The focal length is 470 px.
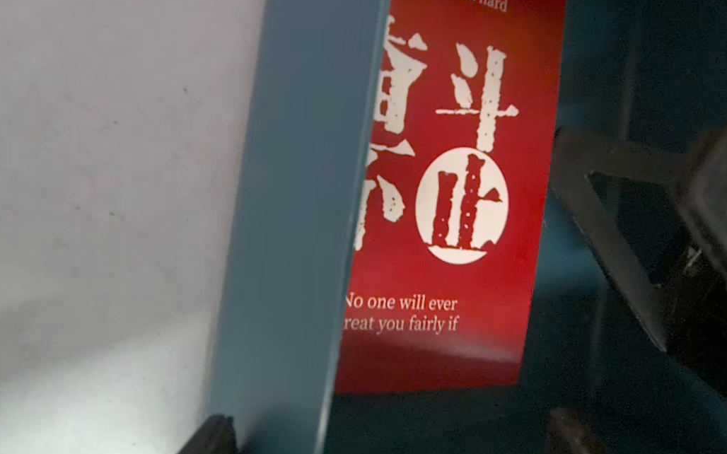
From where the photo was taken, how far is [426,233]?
0.468 ft

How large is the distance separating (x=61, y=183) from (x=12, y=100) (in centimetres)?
1.8

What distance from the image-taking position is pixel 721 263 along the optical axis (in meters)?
0.083

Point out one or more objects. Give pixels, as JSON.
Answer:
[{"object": "open teal drawer", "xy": [303, 176]}]

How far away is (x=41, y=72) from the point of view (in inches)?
3.88

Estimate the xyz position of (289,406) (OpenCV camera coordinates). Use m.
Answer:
(-0.013, 0.029, 0.090)

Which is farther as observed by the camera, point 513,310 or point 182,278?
point 513,310

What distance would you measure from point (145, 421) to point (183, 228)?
44 mm

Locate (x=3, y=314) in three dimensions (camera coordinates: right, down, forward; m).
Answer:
(-0.075, 0.016, 0.104)

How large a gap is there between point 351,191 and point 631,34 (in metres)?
0.197

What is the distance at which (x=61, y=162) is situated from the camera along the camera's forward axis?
104 millimetres

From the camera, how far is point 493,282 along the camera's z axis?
6.13 inches

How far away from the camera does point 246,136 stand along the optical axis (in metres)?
0.122

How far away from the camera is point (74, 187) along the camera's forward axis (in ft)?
0.348

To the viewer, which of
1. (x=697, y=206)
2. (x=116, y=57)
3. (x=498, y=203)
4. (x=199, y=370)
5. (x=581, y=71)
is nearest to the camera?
(x=697, y=206)

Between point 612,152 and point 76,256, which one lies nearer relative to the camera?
point 76,256

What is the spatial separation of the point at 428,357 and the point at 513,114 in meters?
0.076

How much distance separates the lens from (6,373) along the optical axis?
0.106 metres
